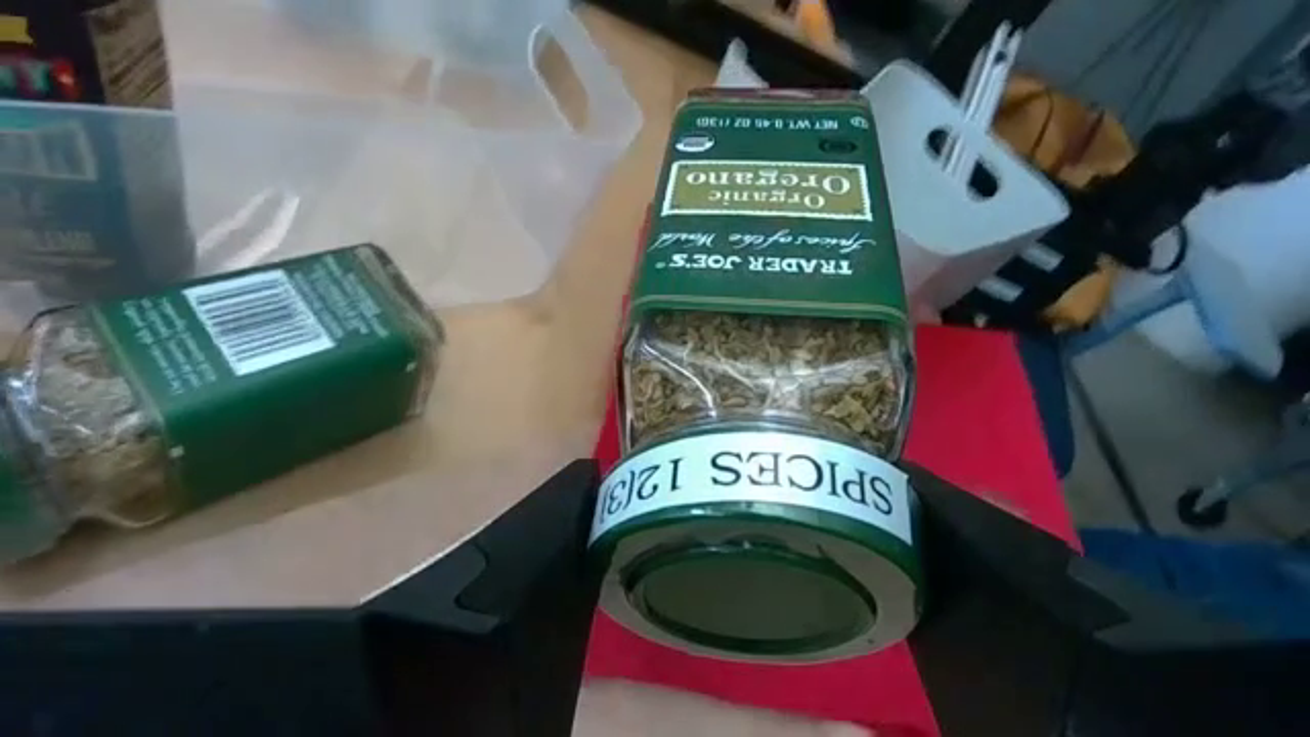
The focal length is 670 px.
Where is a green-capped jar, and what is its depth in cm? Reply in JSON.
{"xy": [752, 531], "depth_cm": 7.3}
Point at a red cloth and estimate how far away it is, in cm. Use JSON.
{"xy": [975, 426], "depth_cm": 32.7}
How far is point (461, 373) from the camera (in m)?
0.231
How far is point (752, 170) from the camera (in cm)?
11.6
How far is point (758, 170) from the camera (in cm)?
11.6
